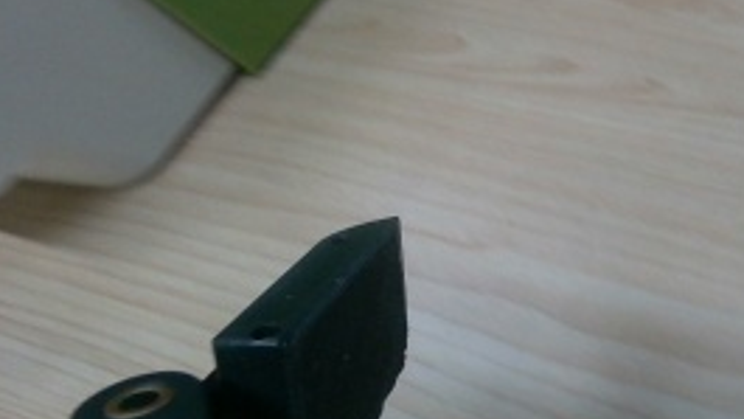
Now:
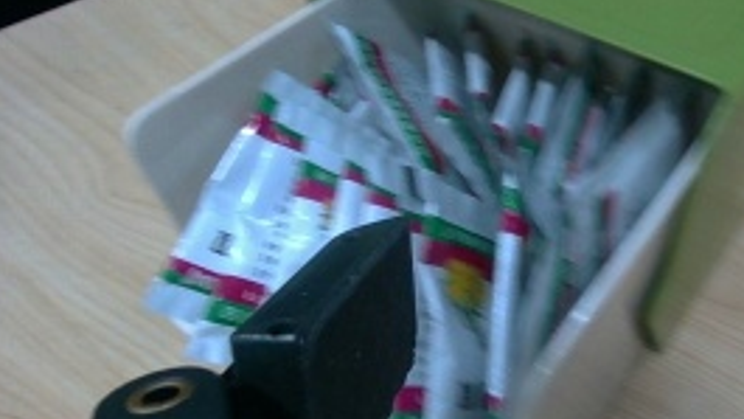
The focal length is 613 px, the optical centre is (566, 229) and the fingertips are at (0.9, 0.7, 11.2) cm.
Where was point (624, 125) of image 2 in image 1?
out of view
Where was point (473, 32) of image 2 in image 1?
out of view
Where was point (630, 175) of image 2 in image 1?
out of view
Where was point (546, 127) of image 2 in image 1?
out of view
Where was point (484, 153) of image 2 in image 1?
out of view
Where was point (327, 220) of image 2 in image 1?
out of view
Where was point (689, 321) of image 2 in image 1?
[293, 48]
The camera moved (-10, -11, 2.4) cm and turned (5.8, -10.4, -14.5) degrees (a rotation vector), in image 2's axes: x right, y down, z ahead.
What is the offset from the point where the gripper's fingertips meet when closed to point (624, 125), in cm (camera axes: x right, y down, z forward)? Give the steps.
Match in image 1: out of view, so can't triangulate
Depth ≈ 19.6 cm
Right of the camera = (x − centre x) × depth ÷ focal length = (624 − 566) × 19.6 ÷ 613 = 1.9 cm
Down from the camera = (y − centre y) × depth ÷ focal length = (125 − 229) × 19.6 ÷ 613 = -3.3 cm
Offset = (right, down, depth) − fingertips = (1.9, -3.3, 19.6) − (0.9, 0.7, 11.2) = (1.0, -4.0, 8.4) cm
Would closing now pinch that exact spot? no
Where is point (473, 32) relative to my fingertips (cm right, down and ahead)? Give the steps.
Match in image 1: out of view, so can't triangulate
Depth ≈ 23.5 cm
Right of the camera = (x − centre x) × depth ÷ focal length = (473 − 566) × 23.5 ÷ 613 = -3.6 cm
Down from the camera = (y − centre y) × depth ÷ focal length = (32 − 229) × 23.5 ÷ 613 = -7.6 cm
Offset = (right, down, depth) − fingertips = (-3.6, -7.6, 23.5) − (0.9, 0.7, 11.2) = (-4.5, -8.3, 12.3) cm
Would closing now pinch that exact spot? no
